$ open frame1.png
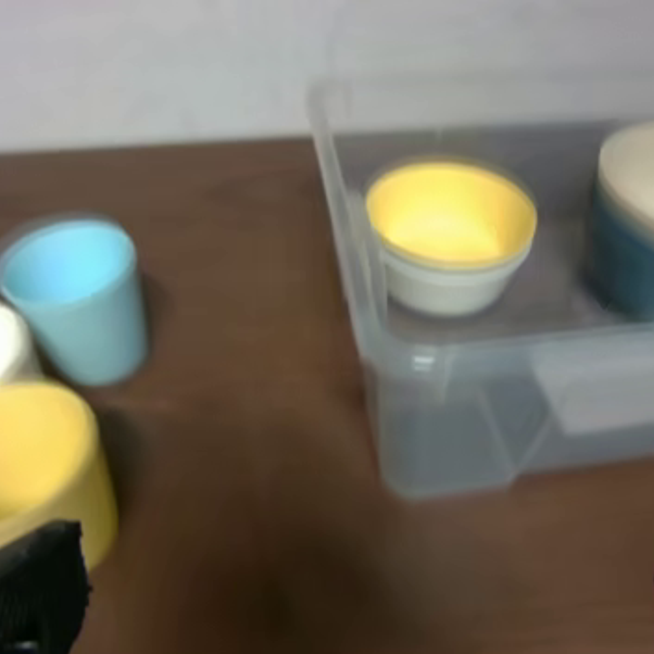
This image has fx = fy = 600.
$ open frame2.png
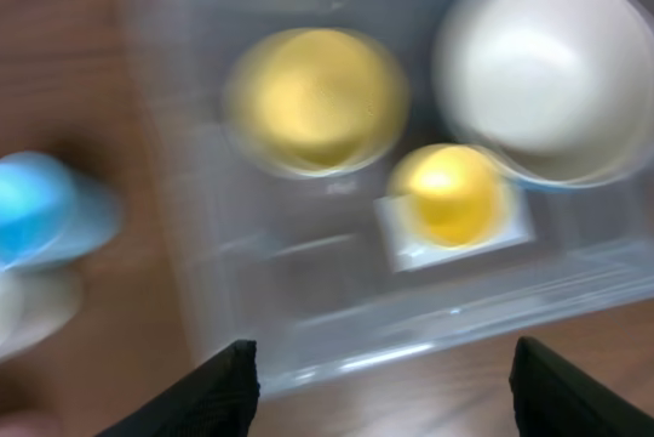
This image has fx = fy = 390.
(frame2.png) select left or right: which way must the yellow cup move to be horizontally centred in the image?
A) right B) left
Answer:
B) left
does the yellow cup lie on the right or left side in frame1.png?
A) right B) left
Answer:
B) left
